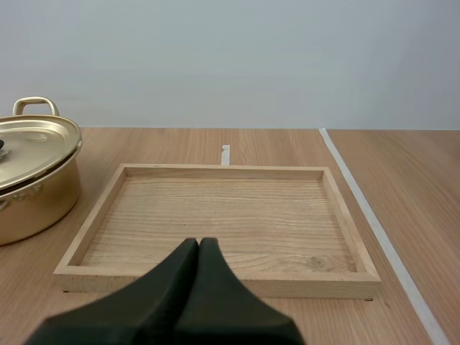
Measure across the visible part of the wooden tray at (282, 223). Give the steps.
Real span ≈ 25.9 cm
Opposite edges: (81, 228), (358, 233)
Apparent span = √((358 - 81)² + (233 - 228)²) = 277 px
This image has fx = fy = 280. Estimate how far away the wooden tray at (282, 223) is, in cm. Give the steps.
Depth = focal length × real span / apparent span = 280 × 25.9 / 277 = 26.2 cm
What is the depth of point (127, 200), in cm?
31.8
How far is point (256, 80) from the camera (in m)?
0.430
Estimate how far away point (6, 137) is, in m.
0.304
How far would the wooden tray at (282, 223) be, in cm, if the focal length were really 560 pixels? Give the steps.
Depth = focal length × real span / apparent span = 560 × 25.9 / 277 = 52.4 cm
